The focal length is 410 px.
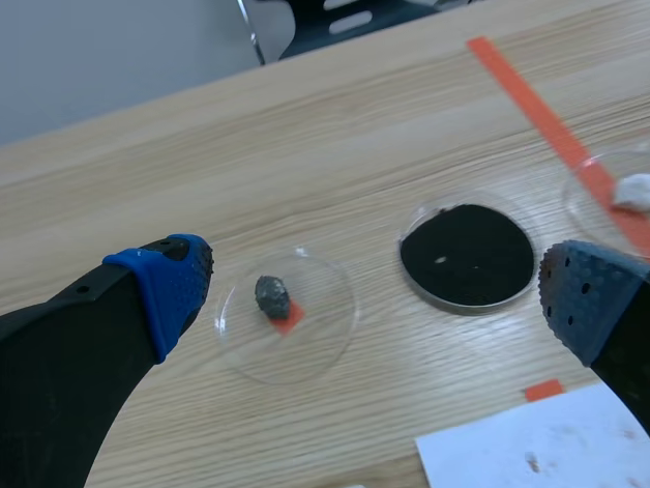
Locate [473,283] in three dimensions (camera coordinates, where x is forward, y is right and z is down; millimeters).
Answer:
(252, 93, 25)

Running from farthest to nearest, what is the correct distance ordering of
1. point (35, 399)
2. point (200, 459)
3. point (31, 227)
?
point (31, 227) → point (200, 459) → point (35, 399)

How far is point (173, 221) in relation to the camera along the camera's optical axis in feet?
1.10

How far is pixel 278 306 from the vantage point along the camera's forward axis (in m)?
0.25

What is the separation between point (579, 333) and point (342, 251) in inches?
7.93

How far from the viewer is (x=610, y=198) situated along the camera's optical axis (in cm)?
27.1

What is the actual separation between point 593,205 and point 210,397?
278mm

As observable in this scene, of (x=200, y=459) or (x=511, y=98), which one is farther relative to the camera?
(x=511, y=98)

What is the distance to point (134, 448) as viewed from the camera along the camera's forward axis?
234 millimetres

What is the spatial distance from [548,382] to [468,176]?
15.6 centimetres

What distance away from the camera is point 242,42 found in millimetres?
1121

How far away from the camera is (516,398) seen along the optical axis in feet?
0.69

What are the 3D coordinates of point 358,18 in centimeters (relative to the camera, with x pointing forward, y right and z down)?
(104.1, 8.6, -57.6)

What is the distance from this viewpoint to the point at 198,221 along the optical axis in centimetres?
33.0

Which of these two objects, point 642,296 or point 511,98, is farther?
point 511,98

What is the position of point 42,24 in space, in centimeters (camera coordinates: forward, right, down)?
(94.2, -64.6, -50.3)

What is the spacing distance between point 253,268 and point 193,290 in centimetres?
18.7

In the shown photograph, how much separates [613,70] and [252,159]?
319 millimetres

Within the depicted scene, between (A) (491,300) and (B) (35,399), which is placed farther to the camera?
(A) (491,300)

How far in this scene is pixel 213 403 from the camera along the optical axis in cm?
24.0

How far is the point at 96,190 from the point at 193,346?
0.20m

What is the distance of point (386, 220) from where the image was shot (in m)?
0.30

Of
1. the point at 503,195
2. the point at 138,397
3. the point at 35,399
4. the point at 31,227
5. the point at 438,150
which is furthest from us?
the point at 31,227
